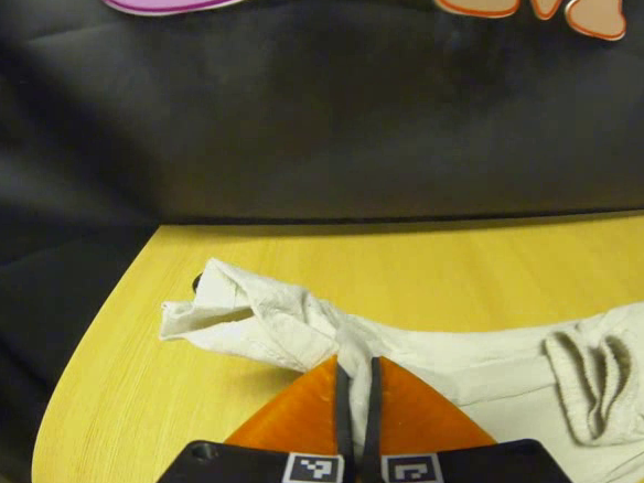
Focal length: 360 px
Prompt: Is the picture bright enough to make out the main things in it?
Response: Yes, the scene is lit well enough to see them, though the image is a little soft and grainy.

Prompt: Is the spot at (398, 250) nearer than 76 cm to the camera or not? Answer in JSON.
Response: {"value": true}

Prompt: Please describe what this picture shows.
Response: A gripper with orange fingers is at a crumpled white cloth lying on a yellowish wooden table, with a black covering behind it.

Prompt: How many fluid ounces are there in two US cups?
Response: Two US cups hold 16 US fluid ounces.

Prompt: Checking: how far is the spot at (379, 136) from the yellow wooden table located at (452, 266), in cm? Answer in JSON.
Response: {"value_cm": 19.6}

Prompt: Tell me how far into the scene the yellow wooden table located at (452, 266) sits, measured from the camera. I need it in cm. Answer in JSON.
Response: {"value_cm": 40.5}

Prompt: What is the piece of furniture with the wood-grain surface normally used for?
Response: Putting things on

